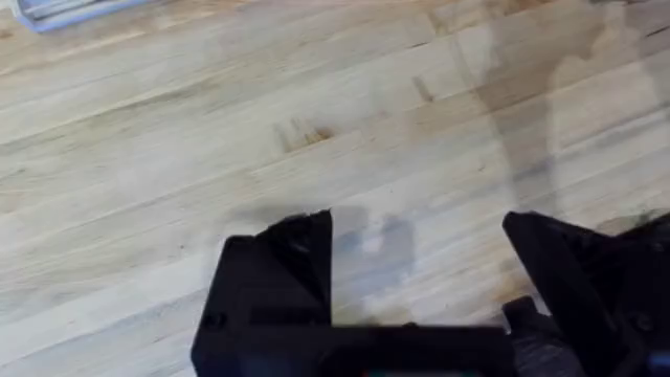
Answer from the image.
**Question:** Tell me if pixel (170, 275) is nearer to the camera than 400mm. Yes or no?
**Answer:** no

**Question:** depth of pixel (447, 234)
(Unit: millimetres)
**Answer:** 560mm

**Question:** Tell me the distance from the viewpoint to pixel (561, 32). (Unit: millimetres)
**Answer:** 610mm

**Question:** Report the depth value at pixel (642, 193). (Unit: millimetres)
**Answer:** 598mm

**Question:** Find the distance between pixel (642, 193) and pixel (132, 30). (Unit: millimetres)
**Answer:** 807mm

